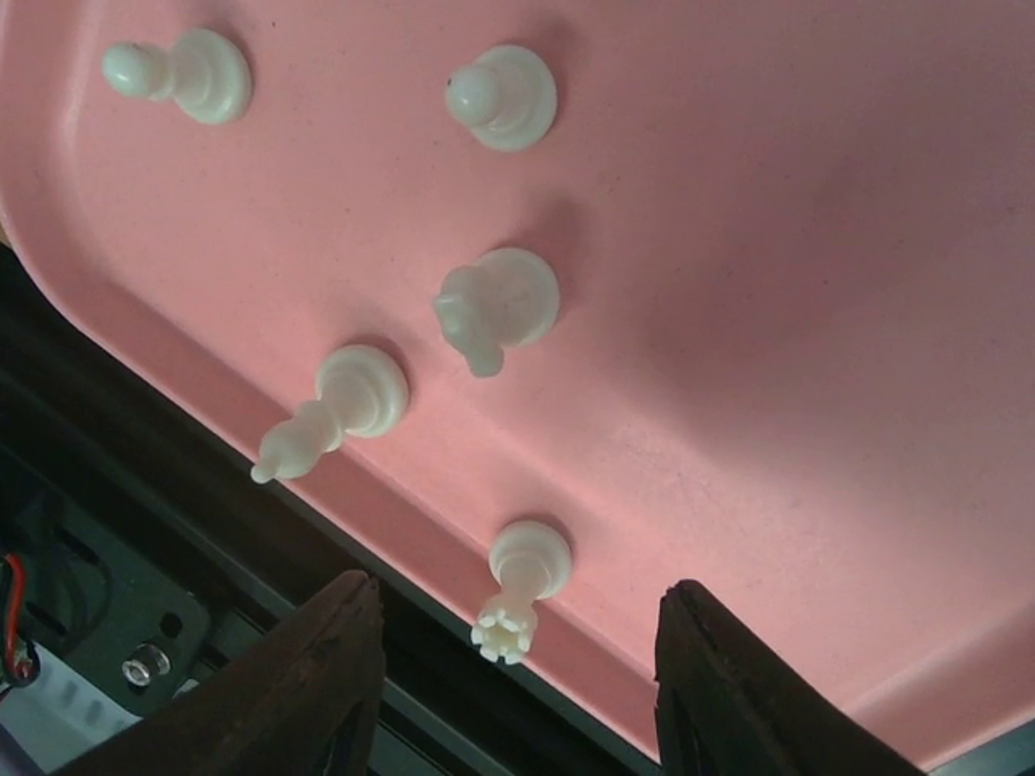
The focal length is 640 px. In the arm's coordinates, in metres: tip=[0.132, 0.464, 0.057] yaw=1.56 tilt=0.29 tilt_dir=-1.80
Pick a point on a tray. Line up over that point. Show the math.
Tray: pixel (773, 404)
Spot straight below the gripper: (578, 487)
Error right in the picture ≈ 0.034 m
Error up in the picture ≈ 0.023 m
Picture right, in the arm's axes = (cos(yaw), sin(yaw)) = (cos(1.56), sin(1.56)) = (0.011, 1.000)
Picture up, in the arm's axes = (-sin(yaw), cos(yaw)) = (-1.000, 0.011)
Move = error right × picture right + error up × picture up = 0.034 × (0.011, 1.000) + 0.023 × (-1.000, 0.011) = (-0.023, 0.034) m
New position = tip + move = (0.132, 0.464) + (-0.023, 0.034) = (0.109, 0.498) m
Length of the move = √((-0.023)² + 0.034²) = 0.041 m
Lined up before moving (within 0.02 m)? 0.041 ≥ 0.02, so no
